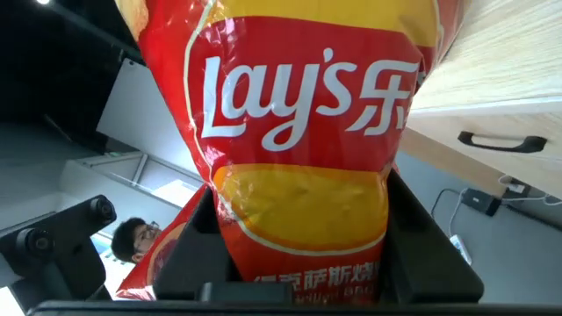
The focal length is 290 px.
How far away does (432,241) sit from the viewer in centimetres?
7.7
